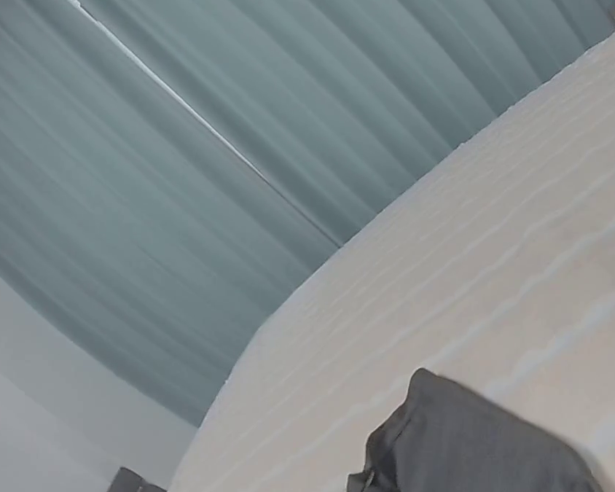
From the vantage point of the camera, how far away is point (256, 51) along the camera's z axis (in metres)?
1.444

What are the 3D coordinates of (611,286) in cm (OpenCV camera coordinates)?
(18.2, 1.5, 18.1)

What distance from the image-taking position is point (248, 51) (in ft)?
4.764

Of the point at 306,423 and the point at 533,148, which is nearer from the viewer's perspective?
the point at 306,423

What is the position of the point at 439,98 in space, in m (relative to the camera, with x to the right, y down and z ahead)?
(0.426, -0.540, 1.308)

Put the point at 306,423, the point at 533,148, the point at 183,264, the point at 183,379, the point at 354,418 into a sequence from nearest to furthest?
the point at 354,418
the point at 306,423
the point at 533,148
the point at 183,264
the point at 183,379

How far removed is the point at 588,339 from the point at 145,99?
1824mm

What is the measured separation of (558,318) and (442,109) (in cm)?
127.4

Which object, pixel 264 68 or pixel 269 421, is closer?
pixel 269 421

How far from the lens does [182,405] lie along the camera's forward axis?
2452mm

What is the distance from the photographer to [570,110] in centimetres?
51.6

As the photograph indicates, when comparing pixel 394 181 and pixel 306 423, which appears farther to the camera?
pixel 394 181

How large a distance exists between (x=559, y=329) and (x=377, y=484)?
0.156 metres

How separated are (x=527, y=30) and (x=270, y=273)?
1425 mm

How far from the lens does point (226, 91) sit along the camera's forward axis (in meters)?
1.535

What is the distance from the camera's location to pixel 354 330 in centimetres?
52.7

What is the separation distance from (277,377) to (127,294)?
1.691 meters

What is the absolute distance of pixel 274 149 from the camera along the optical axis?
1572 mm

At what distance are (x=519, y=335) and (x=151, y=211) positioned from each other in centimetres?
187.9

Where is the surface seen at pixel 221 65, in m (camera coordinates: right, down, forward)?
(-0.353, -0.680, 1.501)

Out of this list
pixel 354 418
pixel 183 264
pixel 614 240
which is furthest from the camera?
pixel 183 264

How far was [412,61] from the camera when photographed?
129.7 cm

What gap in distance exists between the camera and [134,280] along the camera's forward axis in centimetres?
207.7
